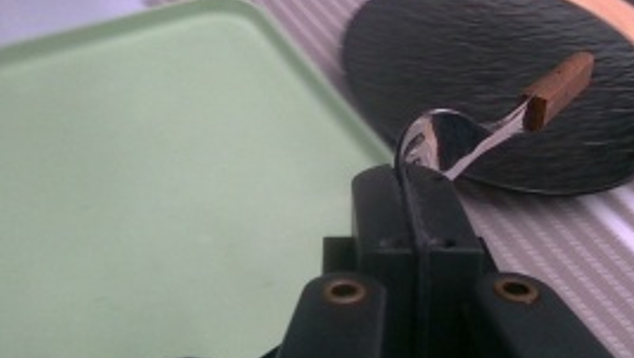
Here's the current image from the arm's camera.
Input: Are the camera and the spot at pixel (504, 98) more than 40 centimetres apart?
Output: No.
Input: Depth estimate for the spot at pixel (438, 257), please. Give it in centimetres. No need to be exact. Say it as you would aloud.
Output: Eight centimetres.
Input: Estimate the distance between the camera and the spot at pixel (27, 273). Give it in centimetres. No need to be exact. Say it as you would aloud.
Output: Twenty-four centimetres.
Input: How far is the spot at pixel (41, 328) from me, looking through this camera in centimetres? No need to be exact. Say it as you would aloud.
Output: Twenty-two centimetres.
